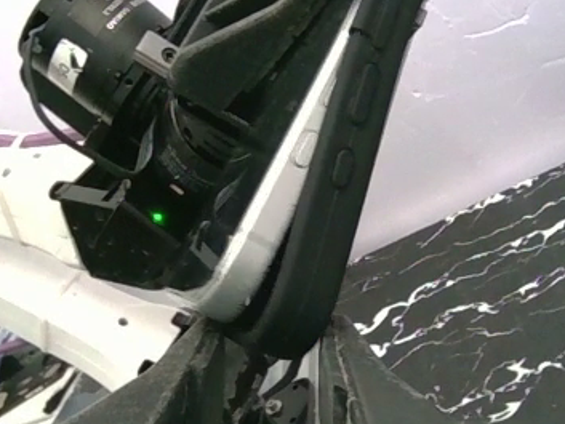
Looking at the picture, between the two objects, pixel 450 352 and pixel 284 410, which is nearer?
pixel 450 352

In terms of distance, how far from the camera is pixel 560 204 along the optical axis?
0.621m

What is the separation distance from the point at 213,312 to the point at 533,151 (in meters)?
0.618

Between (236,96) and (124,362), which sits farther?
(124,362)

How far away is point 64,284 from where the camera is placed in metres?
0.472

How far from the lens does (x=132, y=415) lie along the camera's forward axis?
0.290 feet

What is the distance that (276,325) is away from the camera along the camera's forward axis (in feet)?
0.425

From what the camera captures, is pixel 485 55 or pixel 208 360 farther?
pixel 485 55

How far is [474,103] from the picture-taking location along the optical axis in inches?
26.79

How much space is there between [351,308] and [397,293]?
1.95 inches

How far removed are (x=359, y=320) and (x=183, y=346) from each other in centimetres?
53.9

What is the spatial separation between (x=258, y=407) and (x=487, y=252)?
257mm

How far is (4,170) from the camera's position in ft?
1.273

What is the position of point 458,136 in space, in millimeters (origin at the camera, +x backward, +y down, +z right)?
(-698, -75, 178)

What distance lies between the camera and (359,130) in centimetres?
12.6

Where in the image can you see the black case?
(380, 48)

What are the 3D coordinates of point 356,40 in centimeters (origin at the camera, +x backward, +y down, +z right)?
(-12.6, -3.1, 1.3)

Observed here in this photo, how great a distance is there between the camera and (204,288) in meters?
0.141
